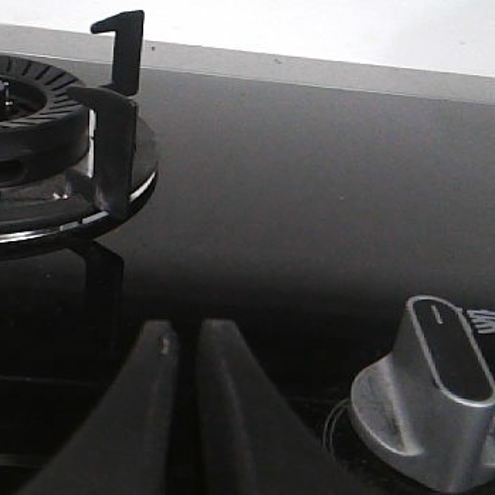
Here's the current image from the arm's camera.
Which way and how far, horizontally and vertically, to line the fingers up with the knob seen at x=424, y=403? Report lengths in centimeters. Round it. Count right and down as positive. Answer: [6, 5]
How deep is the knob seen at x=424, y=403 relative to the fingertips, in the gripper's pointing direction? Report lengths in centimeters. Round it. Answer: 5
